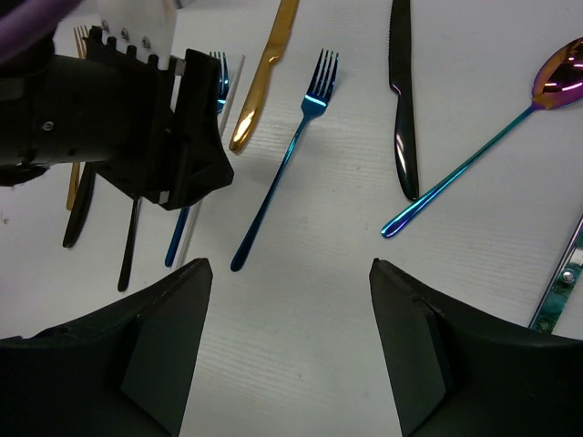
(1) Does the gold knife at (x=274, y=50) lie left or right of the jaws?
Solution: left
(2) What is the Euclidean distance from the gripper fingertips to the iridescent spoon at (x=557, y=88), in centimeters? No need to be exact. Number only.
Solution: 25
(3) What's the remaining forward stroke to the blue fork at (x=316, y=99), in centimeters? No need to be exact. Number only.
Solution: 21
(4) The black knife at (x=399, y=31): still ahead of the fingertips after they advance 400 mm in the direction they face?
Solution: no
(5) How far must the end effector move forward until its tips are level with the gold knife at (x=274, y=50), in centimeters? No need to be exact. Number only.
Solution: 27
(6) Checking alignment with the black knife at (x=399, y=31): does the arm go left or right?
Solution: right
